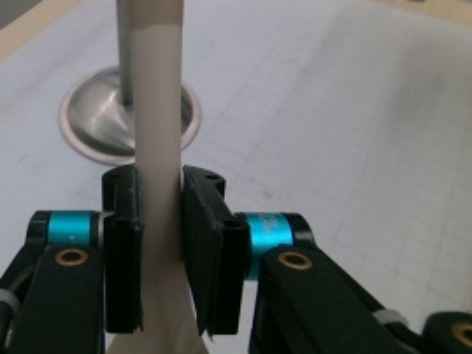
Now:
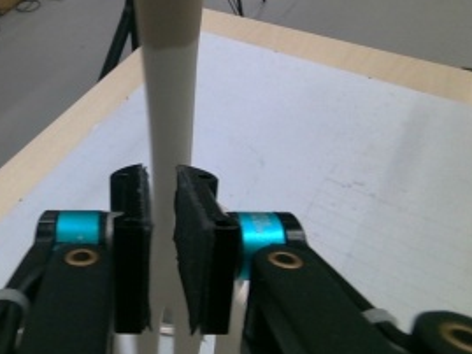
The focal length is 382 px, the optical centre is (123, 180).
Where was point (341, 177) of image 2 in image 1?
[278, 56]
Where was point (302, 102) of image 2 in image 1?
[251, 0]
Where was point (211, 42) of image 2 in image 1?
out of view
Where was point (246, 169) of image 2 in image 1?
[196, 49]
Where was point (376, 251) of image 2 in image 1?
[301, 108]
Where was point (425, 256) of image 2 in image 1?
[341, 112]
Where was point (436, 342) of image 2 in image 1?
on the gripper
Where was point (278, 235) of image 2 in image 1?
on the gripper
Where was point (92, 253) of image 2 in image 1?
on the gripper
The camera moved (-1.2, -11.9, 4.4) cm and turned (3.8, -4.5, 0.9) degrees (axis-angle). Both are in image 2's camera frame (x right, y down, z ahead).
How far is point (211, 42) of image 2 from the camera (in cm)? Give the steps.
Match in image 1: out of view, so can't triangulate
Depth by eye ≈ 57.8 cm
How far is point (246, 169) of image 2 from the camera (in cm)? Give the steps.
Match in image 1: (196, 49)
Lens distortion: small
Without the rotation = (196, 49) rotated by (-3.8, 4.5, -0.9) degrees = (224, 73)
Parallax in y = 73 - 169 = -96 px
Pixels from centre = 73 - 180 = -107 px
Depth = (focal length × move down - pixels from centre × move ahead) / parallax = (382 × (-11.9) - (-107) × 4.4) / (-96) = (-4545.8 - (-470.8)) / (-96) = -4075 / (-96) = 42.4 cm
